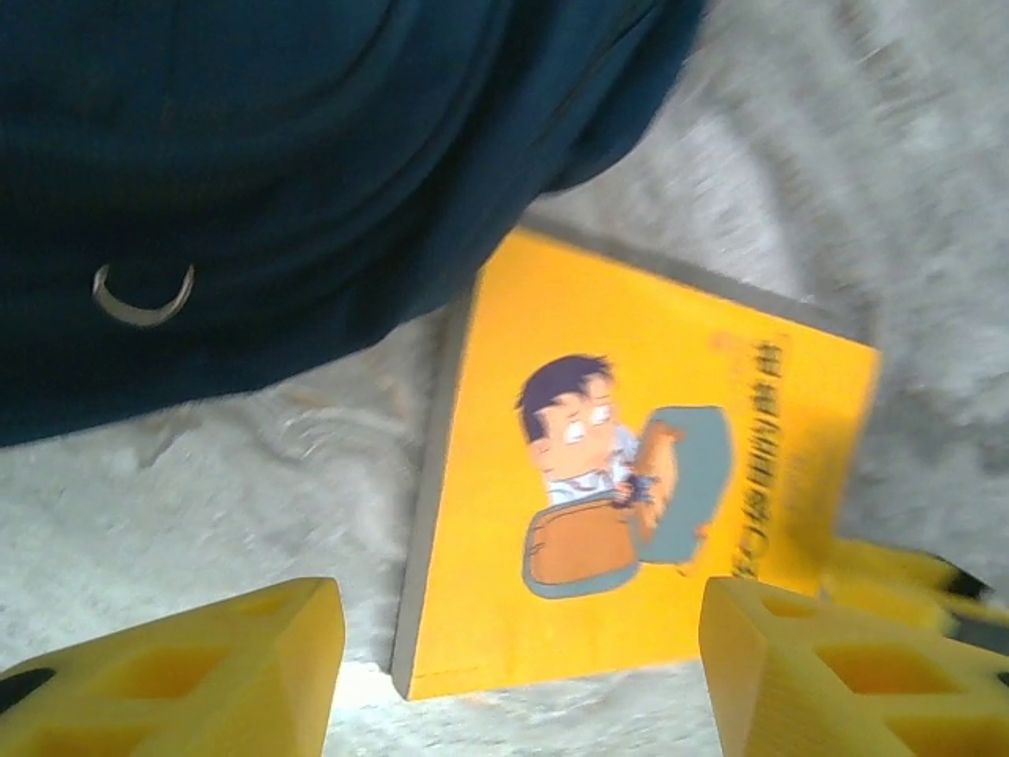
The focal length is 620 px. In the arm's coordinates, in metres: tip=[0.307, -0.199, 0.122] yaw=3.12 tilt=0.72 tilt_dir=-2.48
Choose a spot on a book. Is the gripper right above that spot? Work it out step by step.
Book: pixel (647, 425)
Where the gripper would land: (319, 497)
Offset right in the image ≈ 0.111 m
Offset up in the image ≈ 0.017 m
Image right, in the arm's axes = (cos(yaw), sin(yaw)) = (cos(3.12), sin(3.12)) = (-1.000, 0.022)
Image up, in the arm's axes = (-sin(yaw), cos(yaw)) = (-0.022, -1.000)
Move = offset right × image right + offset up × image up = 0.111 × (-1.000, 0.022) + 0.017 × (-0.022, -1.000) = (-0.111, -0.015) m
New position = tip + move = (0.307, -0.199) + (-0.111, -0.015) = (0.196, -0.214) m
Length of the move = √((-0.111)² + (-0.015)²) = 0.112 m
Lined up (within 0.02 m)? 0.112 ≥ 0.02, so no
